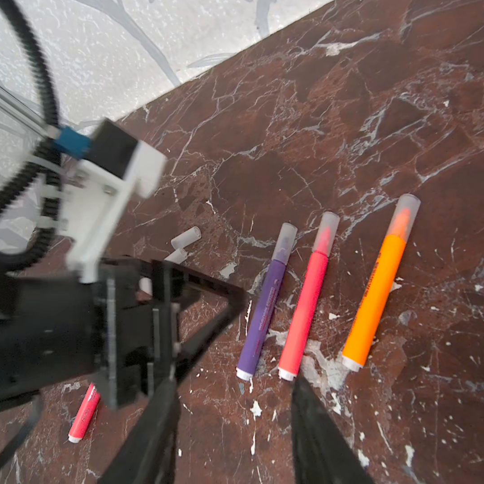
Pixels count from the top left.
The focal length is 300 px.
1. In a copy of this image mirrored top-to-bottom, is the orange pen @ <355, 352> to the left or right of the purple pen @ <257, 330>?
[A] left [B] right
[B]
2. If the image were rotated 90 degrees clockwise, would the orange pen @ <355, 352> be below or above the purple pen @ <257, 330>?
[A] above [B] below
[B]
3. After a quarter turn clockwise of the image, which of the orange pen @ <355, 352> or the translucent pen cap @ <283, 247> lies closer to the left edge?
[A] the orange pen [B] the translucent pen cap
[A]
